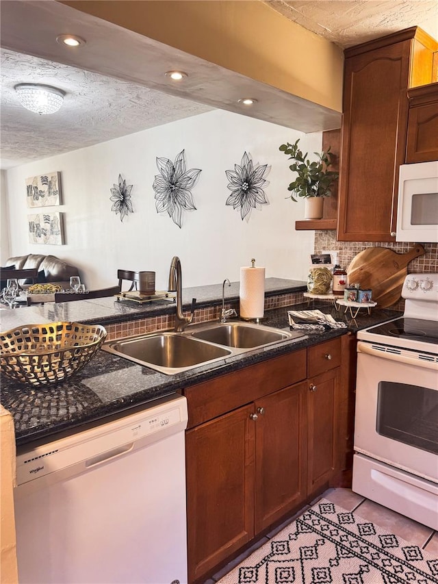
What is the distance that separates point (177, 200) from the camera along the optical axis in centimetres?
404

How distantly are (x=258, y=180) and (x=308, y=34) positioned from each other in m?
1.23

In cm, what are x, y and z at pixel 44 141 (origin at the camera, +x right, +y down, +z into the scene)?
(-215, -186, 507)

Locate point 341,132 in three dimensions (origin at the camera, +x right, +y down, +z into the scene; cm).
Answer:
(76, -99, 254)

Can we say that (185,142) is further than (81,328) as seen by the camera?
Yes

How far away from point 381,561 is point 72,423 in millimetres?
1524

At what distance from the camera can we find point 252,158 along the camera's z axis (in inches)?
131

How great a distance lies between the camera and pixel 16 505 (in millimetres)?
1031

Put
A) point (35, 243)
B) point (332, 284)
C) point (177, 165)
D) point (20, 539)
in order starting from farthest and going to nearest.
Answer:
point (35, 243) → point (177, 165) → point (332, 284) → point (20, 539)

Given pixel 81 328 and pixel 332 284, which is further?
pixel 332 284

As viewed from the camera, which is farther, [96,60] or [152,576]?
[96,60]

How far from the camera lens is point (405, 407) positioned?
6.54 feet

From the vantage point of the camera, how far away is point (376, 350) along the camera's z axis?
2035 mm

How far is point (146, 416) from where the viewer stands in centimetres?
129

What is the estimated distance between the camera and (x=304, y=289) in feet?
9.37

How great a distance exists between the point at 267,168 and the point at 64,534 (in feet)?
9.10

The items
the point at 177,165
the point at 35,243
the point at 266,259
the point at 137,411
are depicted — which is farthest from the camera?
the point at 35,243

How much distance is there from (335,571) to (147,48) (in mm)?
2258

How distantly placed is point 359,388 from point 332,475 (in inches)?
20.6

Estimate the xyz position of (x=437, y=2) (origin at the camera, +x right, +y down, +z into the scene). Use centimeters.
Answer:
(104, -137, 194)

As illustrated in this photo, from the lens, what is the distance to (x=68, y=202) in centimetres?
592

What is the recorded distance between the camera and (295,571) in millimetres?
1721

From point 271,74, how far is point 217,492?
1.87 m
